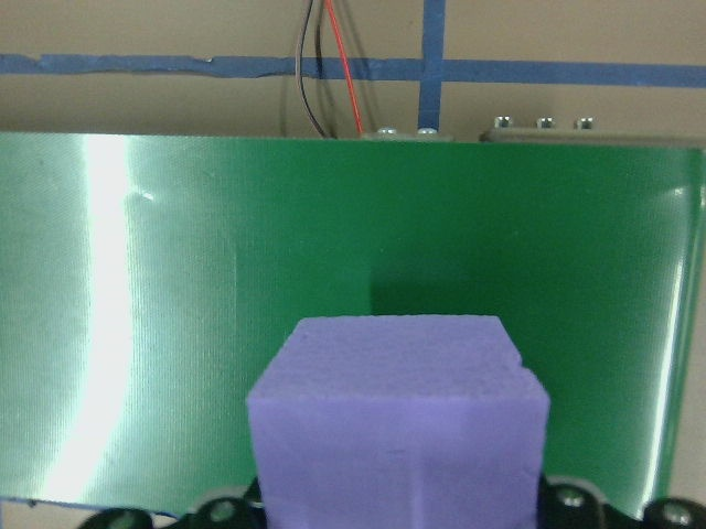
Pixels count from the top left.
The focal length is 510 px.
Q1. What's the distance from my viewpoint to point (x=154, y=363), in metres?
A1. Close to 0.198 m.

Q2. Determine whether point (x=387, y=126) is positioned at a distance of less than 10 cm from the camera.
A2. No

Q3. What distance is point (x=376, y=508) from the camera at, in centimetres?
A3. Roughly 12.4 cm.

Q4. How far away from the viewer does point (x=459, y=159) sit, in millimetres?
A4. Roughly 177 mm.

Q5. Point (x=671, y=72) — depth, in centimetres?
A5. 22.9 cm or so.

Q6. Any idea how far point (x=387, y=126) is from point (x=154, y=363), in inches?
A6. Close to 5.8 in.

